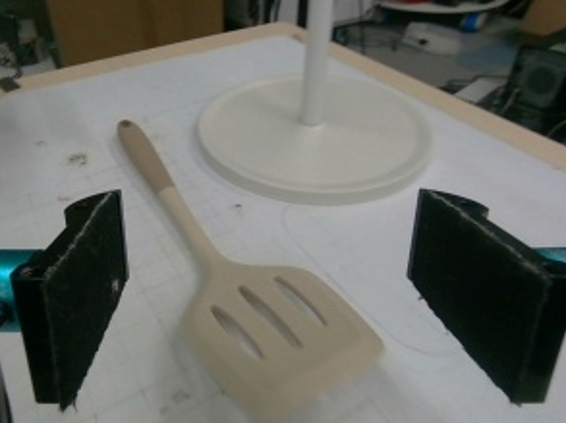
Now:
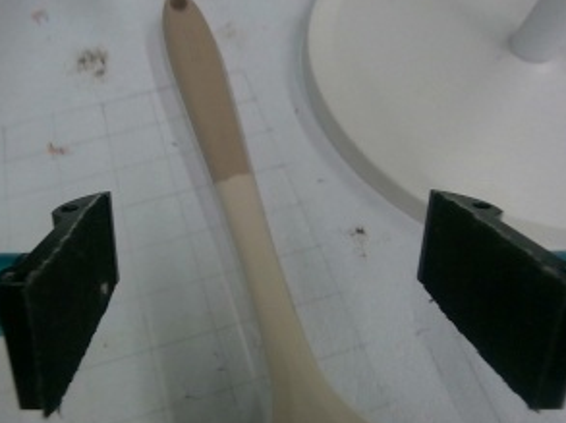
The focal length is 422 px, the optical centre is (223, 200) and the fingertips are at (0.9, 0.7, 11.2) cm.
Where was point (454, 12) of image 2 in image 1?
[271, 111]
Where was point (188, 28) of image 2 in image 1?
[133, 133]
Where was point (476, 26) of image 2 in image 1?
[282, 115]
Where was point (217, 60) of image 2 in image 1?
[151, 144]
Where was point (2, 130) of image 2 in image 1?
[28, 195]
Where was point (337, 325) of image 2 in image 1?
[231, 243]
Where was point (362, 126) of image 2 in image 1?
[231, 161]
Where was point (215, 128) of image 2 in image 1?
[153, 170]
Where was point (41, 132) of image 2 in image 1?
[52, 192]
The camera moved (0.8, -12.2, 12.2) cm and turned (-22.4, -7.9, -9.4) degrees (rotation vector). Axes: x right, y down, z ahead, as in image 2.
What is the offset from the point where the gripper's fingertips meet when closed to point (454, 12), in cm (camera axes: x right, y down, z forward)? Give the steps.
Match in image 1: (271, 111)
Lens distortion: small
Without the rotation = (271, 111) rotated by (22.4, 7.9, 9.4) degrees = (379, -76)
Shift in y = -76 - 12 = -88 px
Pixels from centre = -76 - 200 = -276 px
Depth = (focal length * move down - pixels from centre * move ahead) / shift = (422 * (-12.2) - (-276) * 12.2) / (-88) = (-5148.4 - (-3367.2)) / (-88) = -1781.2 / (-88) = 20.2 cm
Right of the camera ≈ 11.2 cm
Down from the camera ≈ -9.1 cm
Offset = (right, down, depth) - fingertips = (11.2, -9.1, 20.2) - (0.9, 0.7, 11.2) = (10.3, -9.8, 9.0) cm
Between the fingers? no
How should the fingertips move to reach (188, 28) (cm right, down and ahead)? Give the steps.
Match in image 1: (133, 133)
Lens distortion: small
Without the rotation = (133, 133) rotated by (22.4, 7.9, 9.4) degrees = (212, -66)
Shift in y = -66 - 28 = -94 px
Pixels from centre = -66 - 200 = -266 px
Depth = (focal length * move down - pixels from centre * move ahead) / shift = (422 * (-12.2) - (-266) * 12.2) / (-94) = (-5148.4 - (-3245.2)) / (-94) = -1903.2 / (-94) = 20.2 cm
Right of the camera = (x - centre x) * depth / focal length = (188 - 223) * 20.2 / 422 = -1.7 cm
Down from the camera = (y - centre y) * depth / focal length = (28 - 200) * 20.2 / 422 = -8.2 cm
Offset = (right, down, depth) - fingertips = (-1.7, -8.2, 20.2) - (0.9, 0.7, 11.2) = (-2.6, -8.9, 9.0) cm
Between the fingers? no
